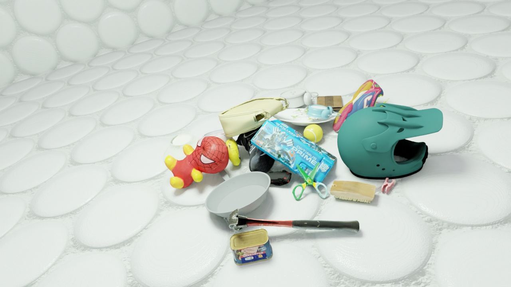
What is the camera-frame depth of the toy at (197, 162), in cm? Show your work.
Edges: (170, 179), (228, 152)
True size parallel to the image plane ≈ 20.6 cm
Size in pixels = √((228 − 170)² + (179 − 152)²) = 64 px
Focal length ≈ 370 px
Distance = focal length × true size ÷ size in pixels = 370 × 20.6 ÷ 64 = 119.1 cm
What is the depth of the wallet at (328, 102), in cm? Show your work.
Edges: (316, 102), (342, 102)
True size parallel to the image plane ≈ 10.1 cm
Size in pixels = 342 − 316 = 26 px
Distance = focal length × true size ÷ size in pixels = 370 × 10.1 ÷ 26 = 143.7 cm
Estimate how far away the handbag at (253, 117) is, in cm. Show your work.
Edges: (222, 127), (287, 100)
True size parallel to the image plane ≈ 24.0 cm
Size in pixels = √((287 − 222)² + (127 − 100)²) = 70 px
Distance = focal length × true size ÷ size in pixels = 370 × 24.0 ÷ 70 = 126.9 cm
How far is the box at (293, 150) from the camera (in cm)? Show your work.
Edges: (259, 128), (328, 173)
True size parallel to the image plane ≈ 25.1 cm
Size in pixels = √((328 − 259)² + (173 − 128)²) = 82 px
Distance = focal length × true size ÷ size in pixels = 370 × 25.1 ÷ 82 = 113.3 cm
